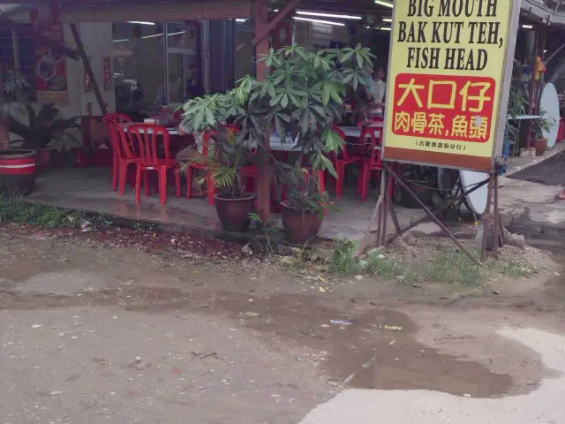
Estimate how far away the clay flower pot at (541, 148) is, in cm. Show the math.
Opposite edges: (541, 137), (541, 156)
Real size ≈ 38.8 cm
Size in pixels = 156 - 137 = 19 px
Focal length ≈ 630 px
Depth = focal length × real size / size in pixels = 630 × 38.8 / 19 = 1286.5 cm
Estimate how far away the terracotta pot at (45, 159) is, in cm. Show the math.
Opposite edges: (44, 148), (44, 170)
Real size ≈ 36.9 cm
Size in pixels = 170 - 148 = 22 px
Depth = focal length × real size / size in pixels = 630 × 36.9 / 22 = 1056.7 cm
